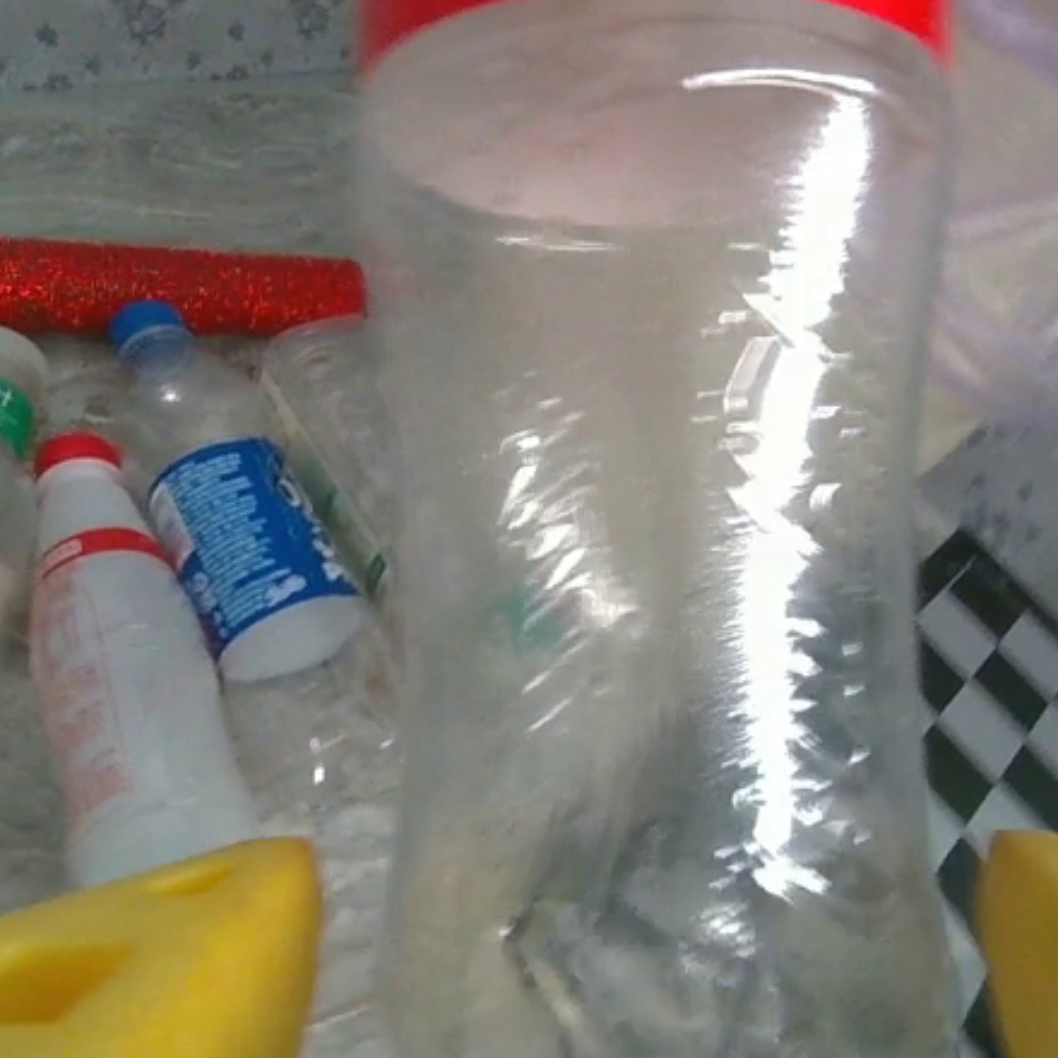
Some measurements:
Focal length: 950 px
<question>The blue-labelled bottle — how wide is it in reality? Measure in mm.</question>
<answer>Around 52 millimetres, I'd say.</answer>
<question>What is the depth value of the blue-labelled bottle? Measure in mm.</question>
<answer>Maybe 334 millimetres.</answer>
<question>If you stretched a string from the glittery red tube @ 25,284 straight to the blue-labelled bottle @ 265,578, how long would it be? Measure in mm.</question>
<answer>Looks like 184 millimetres.</answer>
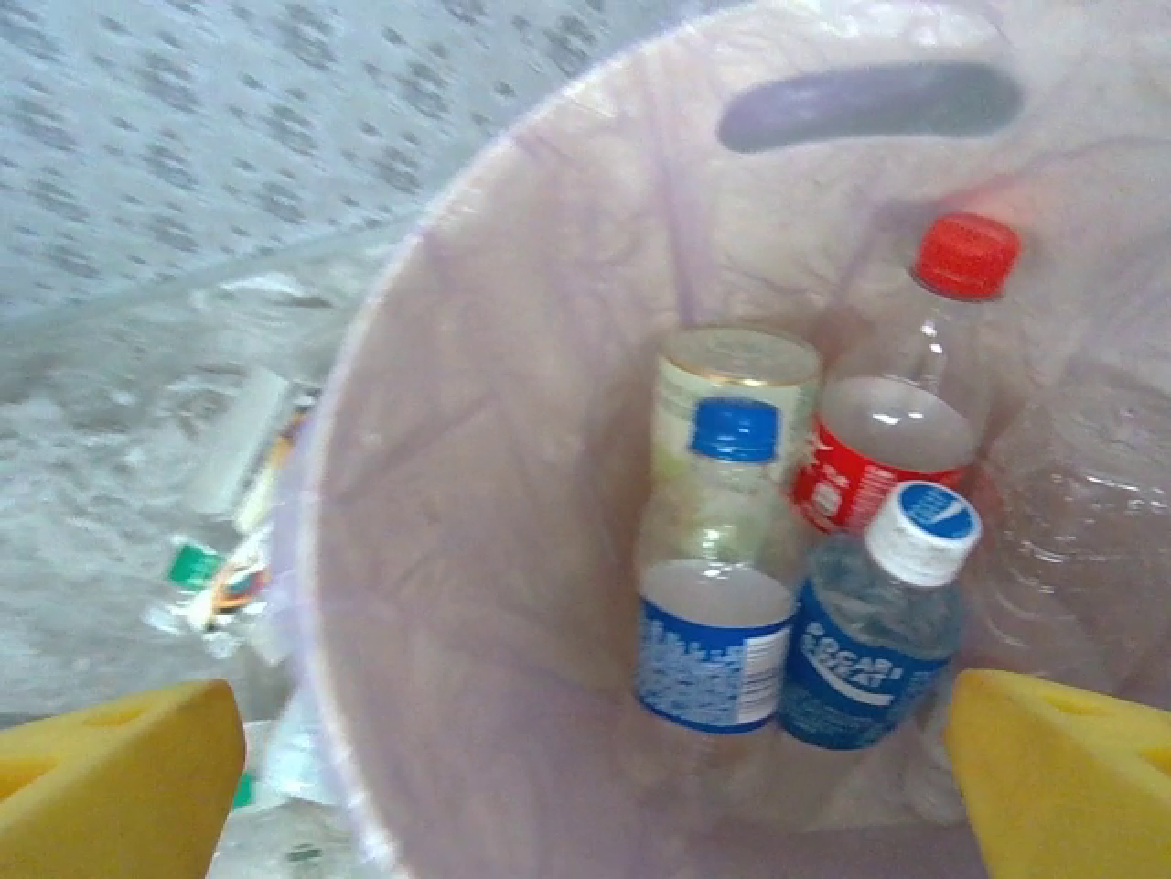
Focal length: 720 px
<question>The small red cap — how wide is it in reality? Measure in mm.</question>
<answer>Around 28 millimetres, I'd say.</answer>
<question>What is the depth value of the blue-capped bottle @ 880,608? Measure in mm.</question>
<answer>Maybe 240 millimetres.</answer>
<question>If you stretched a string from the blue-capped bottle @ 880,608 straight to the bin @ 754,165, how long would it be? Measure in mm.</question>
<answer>Looks like 157 millimetres.</answer>
